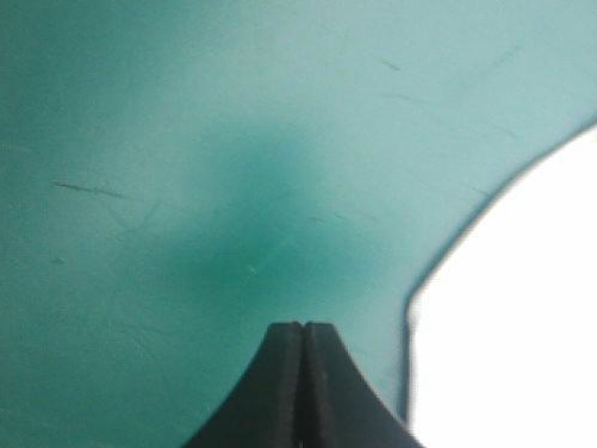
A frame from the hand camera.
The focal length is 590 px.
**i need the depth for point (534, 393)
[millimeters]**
206

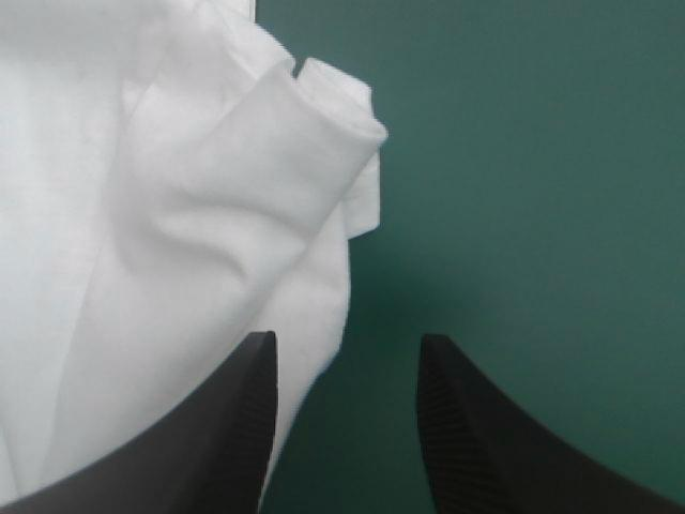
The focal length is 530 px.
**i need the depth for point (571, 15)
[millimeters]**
176

